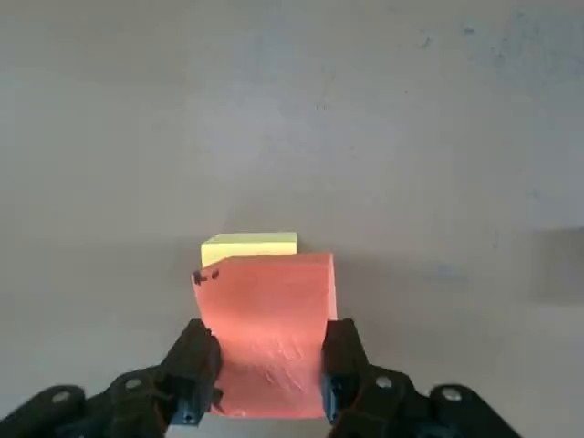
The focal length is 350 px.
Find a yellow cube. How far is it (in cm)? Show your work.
Position in the image: (249, 242)
Edges: (201, 252), (297, 237)
Size in pixels = √((297 - 201)² + (252 - 237)²) = 97 px
Actual size ≈ 6.9 cm
Depth = focal length × actual size / size in pixels = 350 × 6.9 / 97 = 24.9 cm
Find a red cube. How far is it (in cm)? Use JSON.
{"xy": [265, 314], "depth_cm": 12.1}
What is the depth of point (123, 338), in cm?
28.9
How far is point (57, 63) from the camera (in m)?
0.268
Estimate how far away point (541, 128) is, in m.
0.276
